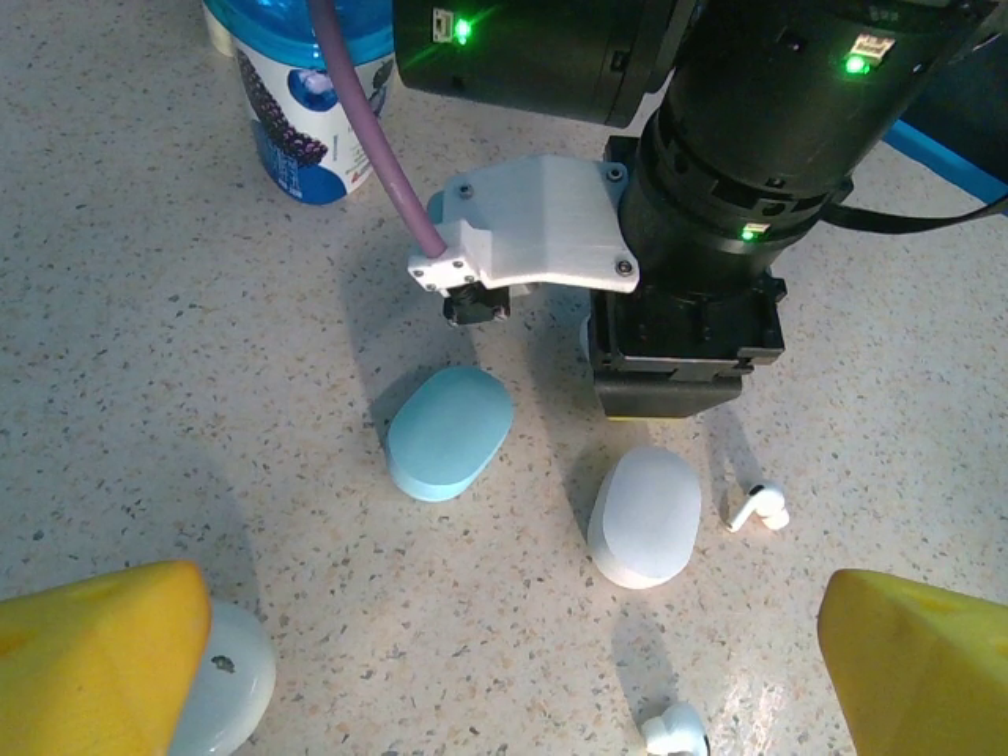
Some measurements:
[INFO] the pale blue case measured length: 5.9 cm.
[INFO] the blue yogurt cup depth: 25.7 cm.
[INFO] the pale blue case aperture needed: 4.1 cm.
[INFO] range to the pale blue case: 24.2 cm.
